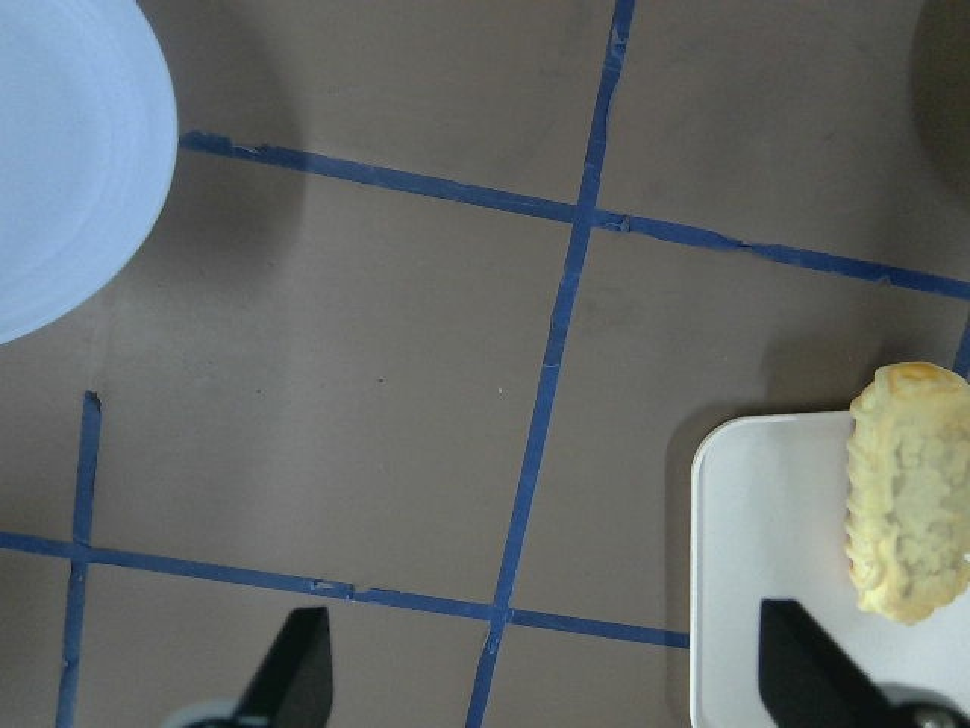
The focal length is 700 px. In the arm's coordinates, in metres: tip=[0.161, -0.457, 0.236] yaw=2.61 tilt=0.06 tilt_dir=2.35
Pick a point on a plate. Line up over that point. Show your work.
Plate: pixel (88, 129)
Going straight down, the gripper lands at: (487, 413)
Offset right in the image ≈ -0.201 m
Offset up in the image ≈ 0.158 m
Image right, in the arm's axes = (cos(yaw), sin(yaw)) = (cos(2.61), sin(2.61)) = (-0.862, 0.507)
Image up, in the arm's axes = (-sin(yaw), cos(yaw)) = (-0.507, -0.862)
Move = offset right · image right + offset up · image up = -0.201 · (-0.862, 0.507) + 0.158 · (-0.507, -0.862) = (0.093, -0.238) m
Target = tip + move = (0.161, -0.457) + (0.093, -0.238) = (0.254, -0.695) m
Distance to move = √(0.093² + (-0.238)²) = 0.256 m
Lined up before moving (within 0.02 m)? 0.256 ≥ 0.02, so no
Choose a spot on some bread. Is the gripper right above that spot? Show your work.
Bread: pixel (907, 524)
Going straight down, the gripper lands at: (487, 413)
Offset right in the image ≈ 0.220 m
Offset up in the image ≈ -0.061 m
Image right, in the arm's axes = (cos(yaw), sin(yaw)) = (cos(2.61), sin(2.61)) = (-0.862, 0.507)
Image up, in the arm's axes = (-sin(yaw), cos(yaw)) = (-0.507, -0.862)
Move = offset right · image right + offset up · image up = 0.220 · (-0.862, 0.507) + (-0.061) · (-0.507, -0.862) = (-0.159, 0.164) m
Target = tip + move = (0.161, -0.457) + (-0.159, 0.164) = (0.002, -0.293) m
Distance to move = √((-0.159)² + 0.164²) = 0.228 m
Lined up (within 0.02 m)? 0.228 ≥ 0.02, so no
